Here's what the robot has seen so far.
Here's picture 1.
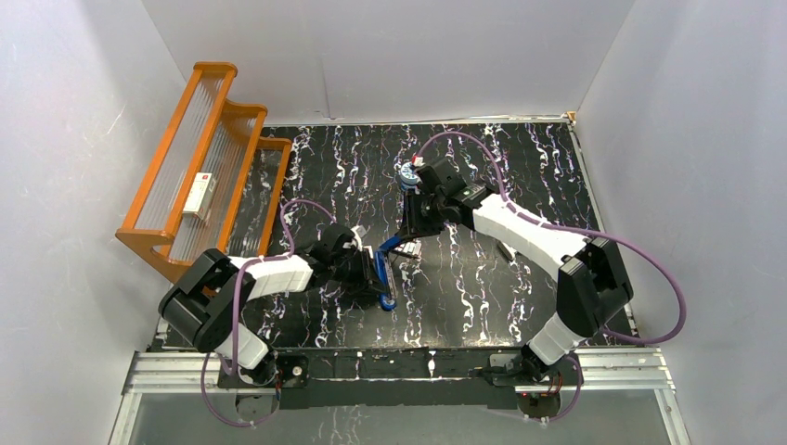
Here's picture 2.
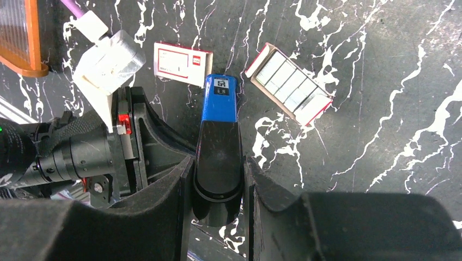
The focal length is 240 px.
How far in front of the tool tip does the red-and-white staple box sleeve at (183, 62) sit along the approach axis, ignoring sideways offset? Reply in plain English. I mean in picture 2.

Looks like 14.2 centimetres.

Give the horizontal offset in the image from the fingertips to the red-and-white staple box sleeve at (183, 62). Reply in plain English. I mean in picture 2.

4.3 centimetres to the left, roughly.

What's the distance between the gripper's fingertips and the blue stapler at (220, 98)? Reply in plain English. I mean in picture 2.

I estimate 6.0 centimetres.

